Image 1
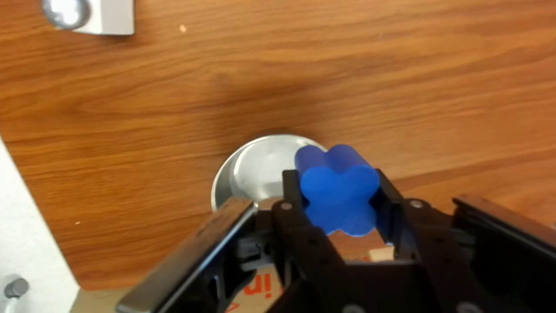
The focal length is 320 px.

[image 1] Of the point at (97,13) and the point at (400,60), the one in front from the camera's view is the point at (97,13).
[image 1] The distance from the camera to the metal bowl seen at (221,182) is twenty-nine centimetres.
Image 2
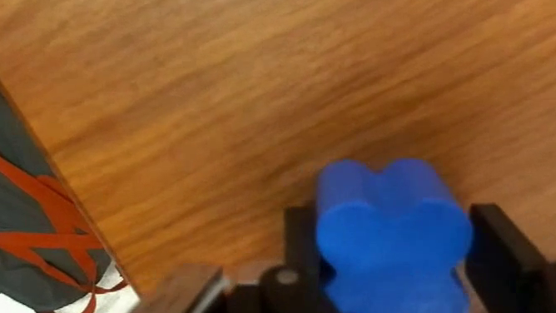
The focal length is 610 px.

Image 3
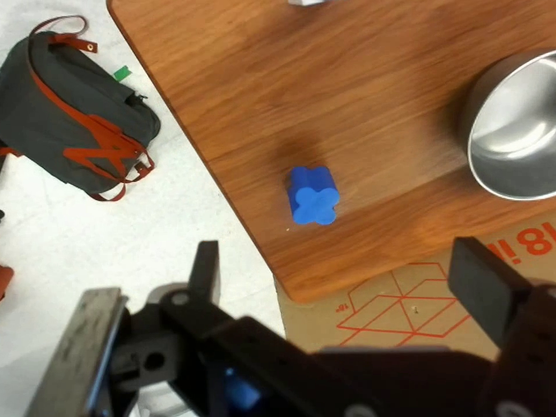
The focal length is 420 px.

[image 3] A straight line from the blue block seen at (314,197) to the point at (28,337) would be one hundred forty-nine centimetres long.
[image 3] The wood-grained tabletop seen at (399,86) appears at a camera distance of thirty-five centimetres.
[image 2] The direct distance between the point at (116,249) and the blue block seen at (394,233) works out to nine centimetres.
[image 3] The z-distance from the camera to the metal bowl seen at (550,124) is thirty-six centimetres.
